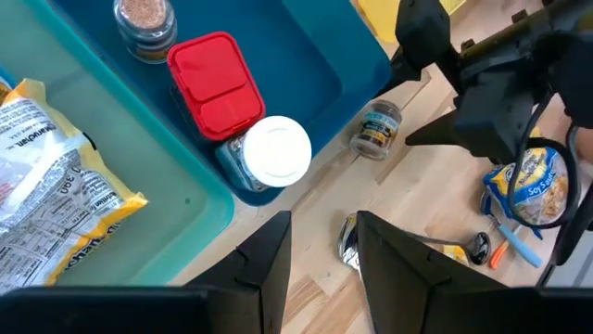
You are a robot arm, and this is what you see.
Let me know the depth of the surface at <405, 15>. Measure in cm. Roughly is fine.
23
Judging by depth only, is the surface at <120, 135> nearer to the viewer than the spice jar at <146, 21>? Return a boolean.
false
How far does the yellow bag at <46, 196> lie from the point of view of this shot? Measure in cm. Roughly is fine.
18
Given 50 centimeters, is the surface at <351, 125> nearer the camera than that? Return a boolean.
true
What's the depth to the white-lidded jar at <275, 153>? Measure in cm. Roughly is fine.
18
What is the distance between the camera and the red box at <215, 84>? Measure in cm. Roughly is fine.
19
